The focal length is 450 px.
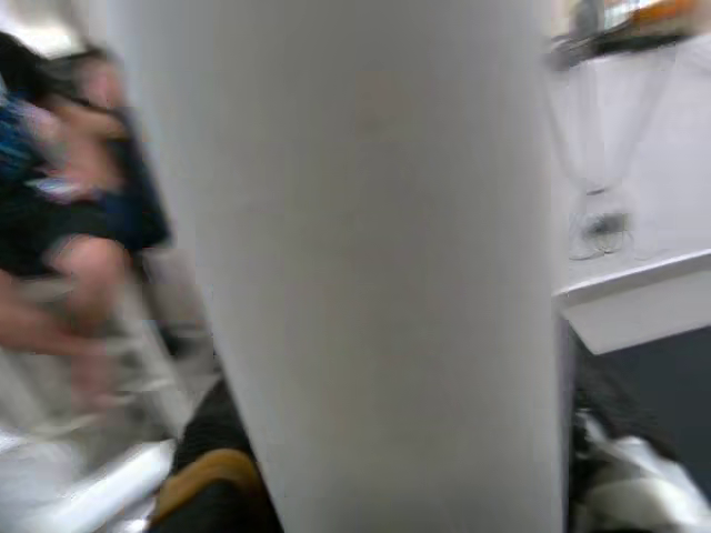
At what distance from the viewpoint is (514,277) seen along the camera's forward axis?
54 millimetres

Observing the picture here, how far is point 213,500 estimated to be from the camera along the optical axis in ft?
0.218

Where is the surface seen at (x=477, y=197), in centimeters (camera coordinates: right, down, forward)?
(1.3, -0.7, 5.0)

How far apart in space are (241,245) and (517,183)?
0.107 ft

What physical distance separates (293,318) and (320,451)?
21 millimetres

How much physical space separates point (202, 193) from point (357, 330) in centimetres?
2.4

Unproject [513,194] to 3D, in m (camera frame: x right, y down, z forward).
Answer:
(0.018, -0.008, 0.051)

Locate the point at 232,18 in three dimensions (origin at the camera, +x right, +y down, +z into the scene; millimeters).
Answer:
(-12, -24, 44)

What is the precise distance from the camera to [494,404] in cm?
6.0

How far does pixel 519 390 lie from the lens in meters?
0.060

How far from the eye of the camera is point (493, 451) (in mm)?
62

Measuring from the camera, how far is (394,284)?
0.053 metres

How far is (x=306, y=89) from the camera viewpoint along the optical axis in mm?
45

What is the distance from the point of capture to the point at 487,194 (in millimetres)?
50

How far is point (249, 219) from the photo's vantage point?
0.051 meters

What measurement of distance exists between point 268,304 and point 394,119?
0.087ft
